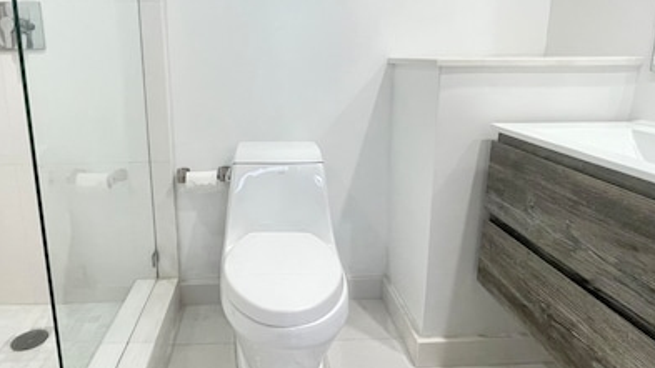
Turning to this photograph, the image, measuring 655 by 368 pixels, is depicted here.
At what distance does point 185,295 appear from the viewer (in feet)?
6.11

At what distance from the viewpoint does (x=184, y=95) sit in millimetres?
1609

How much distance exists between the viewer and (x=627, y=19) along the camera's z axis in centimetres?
151

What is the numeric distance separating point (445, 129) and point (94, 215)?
111 centimetres

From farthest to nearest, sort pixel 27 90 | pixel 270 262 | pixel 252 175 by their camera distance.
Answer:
pixel 252 175 → pixel 270 262 → pixel 27 90

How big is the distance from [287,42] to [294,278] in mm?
937

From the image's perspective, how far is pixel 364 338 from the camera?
5.78 ft

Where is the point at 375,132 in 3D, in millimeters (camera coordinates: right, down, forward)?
(194, -229, 1806)

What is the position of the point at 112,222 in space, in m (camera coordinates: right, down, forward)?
(-0.70, 0.12, 1.28)

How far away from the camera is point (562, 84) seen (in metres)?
1.42

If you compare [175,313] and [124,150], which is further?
[175,313]

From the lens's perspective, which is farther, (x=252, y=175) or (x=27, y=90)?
(x=252, y=175)

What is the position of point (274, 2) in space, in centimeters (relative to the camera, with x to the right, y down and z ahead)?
(-22, -72, 157)

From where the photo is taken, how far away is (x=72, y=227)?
0.97 m

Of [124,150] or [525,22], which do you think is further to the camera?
[525,22]

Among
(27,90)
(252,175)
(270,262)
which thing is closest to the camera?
(27,90)

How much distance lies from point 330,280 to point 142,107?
96 centimetres

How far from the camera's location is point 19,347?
1.52 m

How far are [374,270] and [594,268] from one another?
1058 millimetres

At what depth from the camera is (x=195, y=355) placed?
1593 millimetres

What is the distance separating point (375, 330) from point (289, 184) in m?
0.73

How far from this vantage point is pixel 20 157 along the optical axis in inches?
61.6

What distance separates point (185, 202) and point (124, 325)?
1.82 feet
